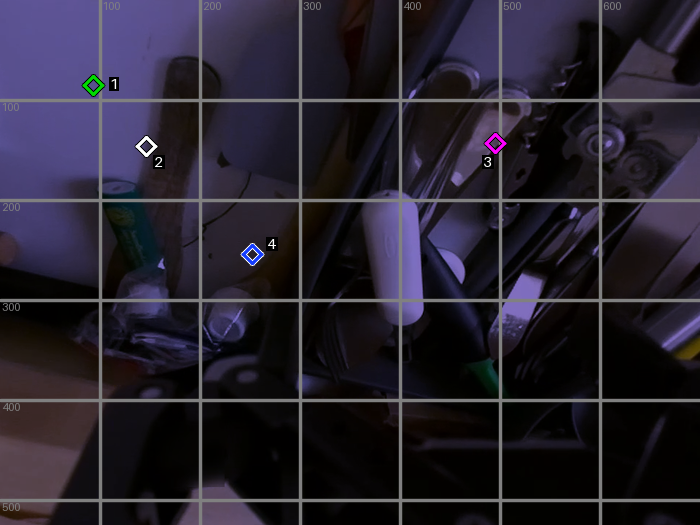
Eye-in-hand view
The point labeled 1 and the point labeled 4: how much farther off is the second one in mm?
85
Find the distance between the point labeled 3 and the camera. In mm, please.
272
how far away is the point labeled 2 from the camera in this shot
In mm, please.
307
